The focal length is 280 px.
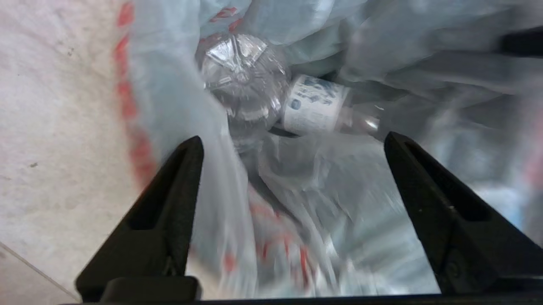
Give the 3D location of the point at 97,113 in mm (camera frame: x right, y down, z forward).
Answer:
(-223, -58, 353)

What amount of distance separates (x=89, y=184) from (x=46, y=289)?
0.436 feet

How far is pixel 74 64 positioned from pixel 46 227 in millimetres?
201

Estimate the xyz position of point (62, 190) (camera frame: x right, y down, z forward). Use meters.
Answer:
(-0.256, 0.040, 0.338)

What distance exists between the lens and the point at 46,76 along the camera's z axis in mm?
326

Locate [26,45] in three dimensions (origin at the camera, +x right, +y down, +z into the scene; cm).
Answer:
(-28.1, -13.0, 31.6)

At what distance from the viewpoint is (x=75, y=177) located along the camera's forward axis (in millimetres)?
344

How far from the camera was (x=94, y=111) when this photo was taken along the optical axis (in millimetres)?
351

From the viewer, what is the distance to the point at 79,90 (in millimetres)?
343

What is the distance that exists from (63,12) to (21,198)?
226 mm

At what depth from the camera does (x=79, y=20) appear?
338 mm

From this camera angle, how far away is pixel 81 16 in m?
0.338

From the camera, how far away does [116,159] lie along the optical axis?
36.5 cm

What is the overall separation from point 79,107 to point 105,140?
0.050 meters

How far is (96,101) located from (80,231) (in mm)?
167

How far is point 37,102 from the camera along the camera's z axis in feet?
1.062

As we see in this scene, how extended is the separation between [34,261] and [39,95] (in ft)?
0.646

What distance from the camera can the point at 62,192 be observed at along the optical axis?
1.108ft
